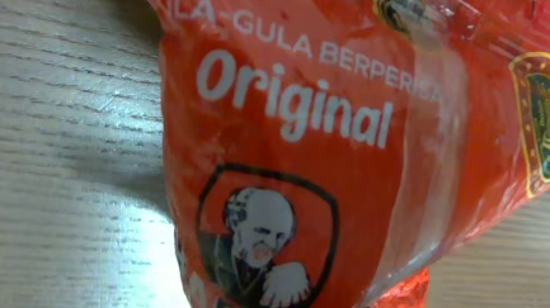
By my estimate, pixel <53, 83> is 4 inches from the camera.
By my estimate, pixel <403, 226> is 3 inches from the camera.
Pixel <95, 223> is at a depth of 5 inches.
As the crow flies, pixel <53, 83> to pixel <403, 226> is 3 inches.
